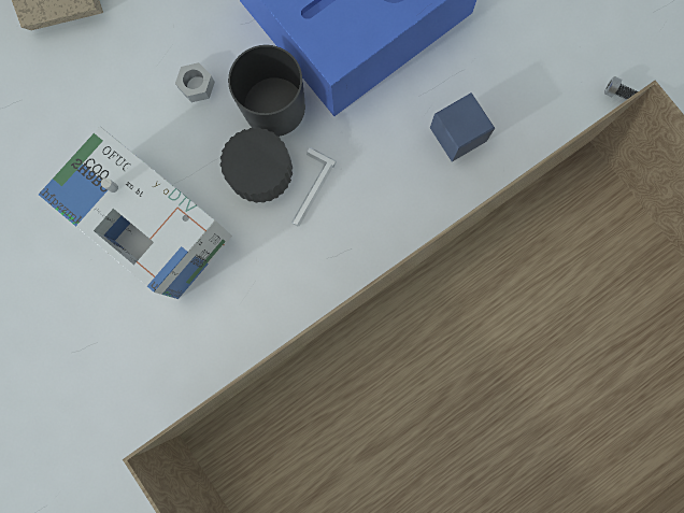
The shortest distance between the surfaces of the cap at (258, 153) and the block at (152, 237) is 2.8 cm.
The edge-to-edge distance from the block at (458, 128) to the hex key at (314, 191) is 8.0 cm.
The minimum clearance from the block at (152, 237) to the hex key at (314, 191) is 4.8 cm.
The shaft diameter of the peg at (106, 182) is 0.7 cm.
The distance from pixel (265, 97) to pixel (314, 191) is 9.0 cm.
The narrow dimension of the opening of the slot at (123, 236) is 2.1 cm.
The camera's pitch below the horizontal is 81 degrees.
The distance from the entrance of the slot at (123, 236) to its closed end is 4.0 cm.
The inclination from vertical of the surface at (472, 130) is 90 degrees.
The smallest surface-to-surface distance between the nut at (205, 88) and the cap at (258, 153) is 4.8 cm.
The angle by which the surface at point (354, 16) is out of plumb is 90 degrees.
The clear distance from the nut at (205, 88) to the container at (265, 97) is 2.8 cm.
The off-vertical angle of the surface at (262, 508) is 90 degrees.
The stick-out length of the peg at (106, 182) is 1.3 cm.
